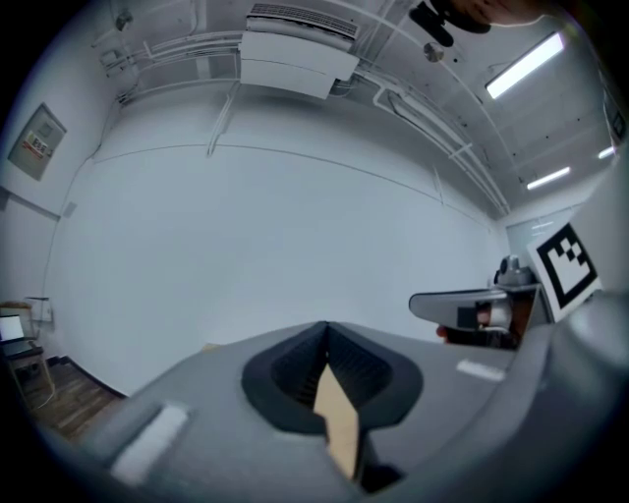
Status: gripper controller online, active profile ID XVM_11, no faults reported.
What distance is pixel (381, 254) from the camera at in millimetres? Roughly 1067 millimetres.
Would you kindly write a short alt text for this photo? A fisheye view from a gripper camera shows a room with a large white wall, exposed ceiling pipes and a second gripper at the right.
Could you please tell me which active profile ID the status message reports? The active profile ID is XVM_11.
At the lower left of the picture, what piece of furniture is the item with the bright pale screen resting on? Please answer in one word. Chair
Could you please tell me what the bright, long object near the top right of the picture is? A ceiling light
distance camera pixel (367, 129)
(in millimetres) Roughly 1337 millimetres.
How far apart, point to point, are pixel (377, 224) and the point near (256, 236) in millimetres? Roughly 886 millimetres.
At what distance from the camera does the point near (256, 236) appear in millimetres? Roughly 822 millimetres.
